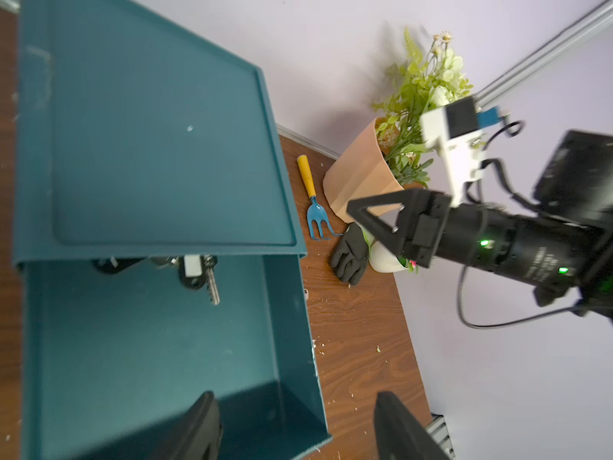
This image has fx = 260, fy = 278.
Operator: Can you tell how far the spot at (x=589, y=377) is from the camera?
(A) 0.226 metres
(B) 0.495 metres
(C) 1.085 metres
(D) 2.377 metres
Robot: (B)
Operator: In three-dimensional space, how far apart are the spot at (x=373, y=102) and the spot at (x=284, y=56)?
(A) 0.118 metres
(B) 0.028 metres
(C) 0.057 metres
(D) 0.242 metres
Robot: (D)
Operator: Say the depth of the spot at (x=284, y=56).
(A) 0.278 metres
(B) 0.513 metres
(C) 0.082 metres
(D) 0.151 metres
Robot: (B)
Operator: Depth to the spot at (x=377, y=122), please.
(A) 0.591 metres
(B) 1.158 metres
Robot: (A)
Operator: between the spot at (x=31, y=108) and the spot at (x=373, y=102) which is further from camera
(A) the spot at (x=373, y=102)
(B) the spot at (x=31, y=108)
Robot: (A)
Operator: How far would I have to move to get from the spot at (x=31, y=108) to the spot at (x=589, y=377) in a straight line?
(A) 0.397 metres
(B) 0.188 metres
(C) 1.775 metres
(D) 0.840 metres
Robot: (D)
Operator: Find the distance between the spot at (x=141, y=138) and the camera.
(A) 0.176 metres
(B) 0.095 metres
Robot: (A)
